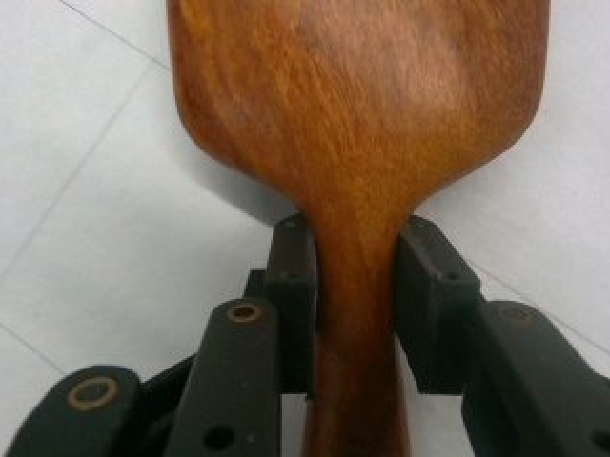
Operator: Who is nearer to the camera, the spot at pixel x=12, y=223 or the paddle at pixel x=359, y=143? Reply in plain English.
Robot: Checking the spot at pixel x=12, y=223 against the paddle at pixel x=359, y=143, the one with less depth is the paddle at pixel x=359, y=143.
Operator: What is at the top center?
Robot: A wide, flat wooden utensil head
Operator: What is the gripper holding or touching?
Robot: The gripper's fingers are on either side of the narrow neck of a brown wooden utensil, apparently gripping it.
Operator: depth of the spot at pixel x=481, y=372
I need it in cm. Reply in plain English.
Robot: The spot at pixel x=481, y=372 lies at roughly 6.8cm from the camera.
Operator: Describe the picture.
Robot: A black two-fingered gripper closes around the neck of a polished brown wooden utensil, resembling a spatula, above a pale surface with thin dark lines.
